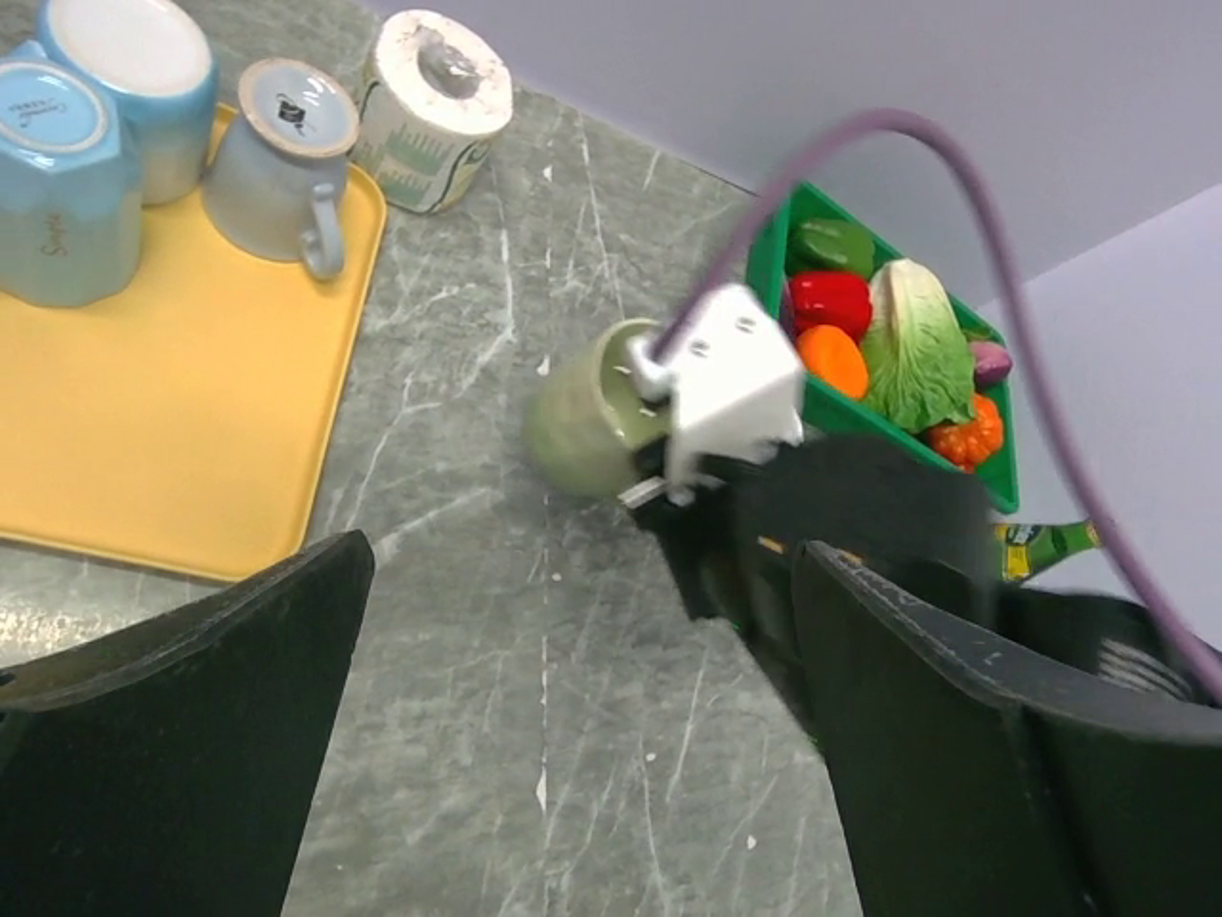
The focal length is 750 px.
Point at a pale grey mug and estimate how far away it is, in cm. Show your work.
Position in the image: (277, 172)
Edge pixels: (260, 257), (327, 74)
Size in pixels = √((327 − 260)² + (257 − 74)²) = 195 px
True size ≈ 12.0 cm
Distance = focal length × true size / size in pixels = 750 × 12.0 / 195 = 46.2 cm
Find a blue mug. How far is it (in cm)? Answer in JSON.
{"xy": [69, 161], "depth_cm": 33.3}
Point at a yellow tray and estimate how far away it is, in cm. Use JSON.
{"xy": [167, 409], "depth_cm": 42.3}
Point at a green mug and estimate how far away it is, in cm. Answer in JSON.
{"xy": [587, 419], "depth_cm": 40.0}
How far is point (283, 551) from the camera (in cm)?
43.0
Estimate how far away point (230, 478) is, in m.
0.429
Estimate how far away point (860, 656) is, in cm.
10.8
